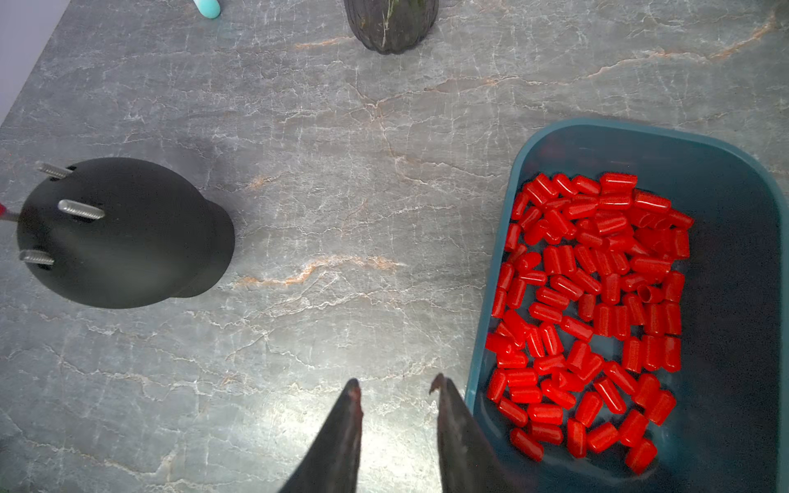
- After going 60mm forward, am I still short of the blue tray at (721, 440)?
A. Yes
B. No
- B
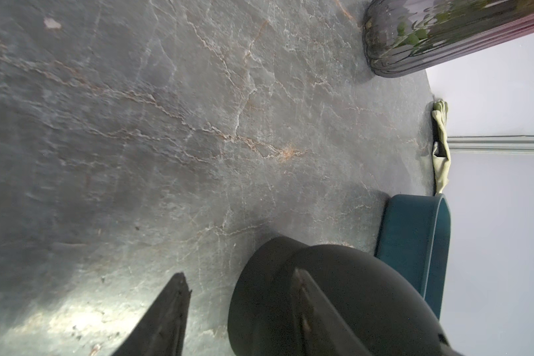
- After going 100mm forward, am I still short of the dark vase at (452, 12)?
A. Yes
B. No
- A
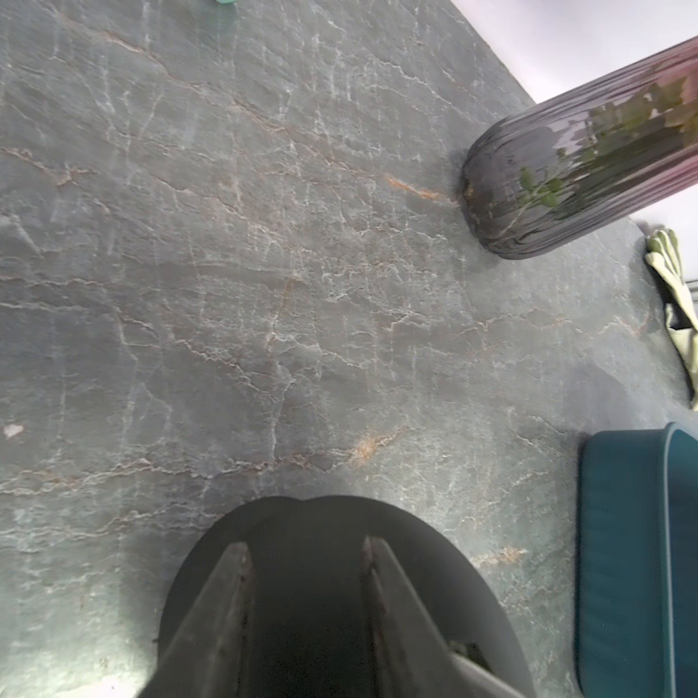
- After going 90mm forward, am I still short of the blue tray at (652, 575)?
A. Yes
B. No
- A
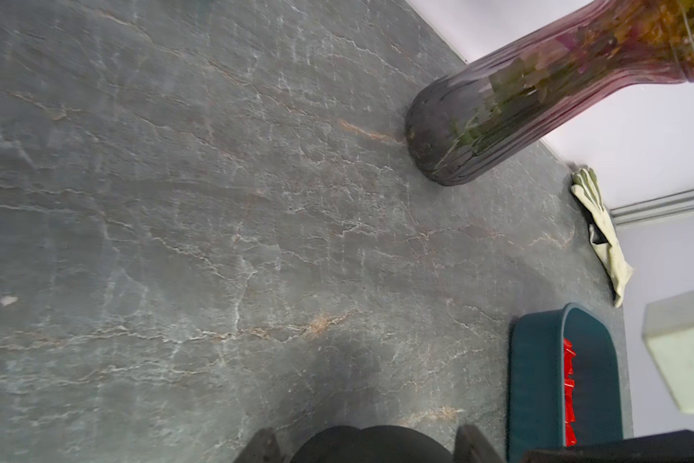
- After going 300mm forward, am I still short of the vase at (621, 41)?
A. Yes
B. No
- B
